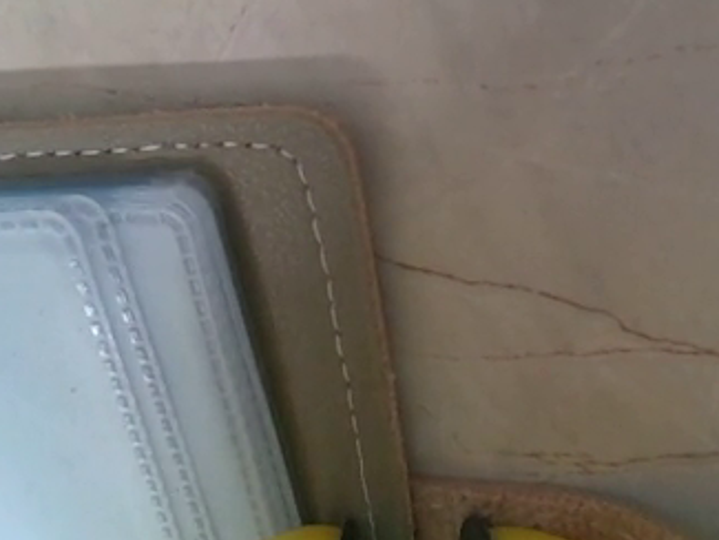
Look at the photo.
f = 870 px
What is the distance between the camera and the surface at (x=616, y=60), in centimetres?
about 6.6cm
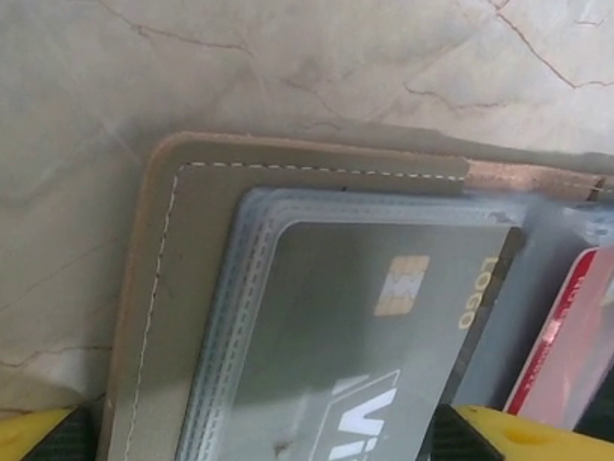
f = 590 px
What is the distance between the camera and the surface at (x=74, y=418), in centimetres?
about 8.3cm
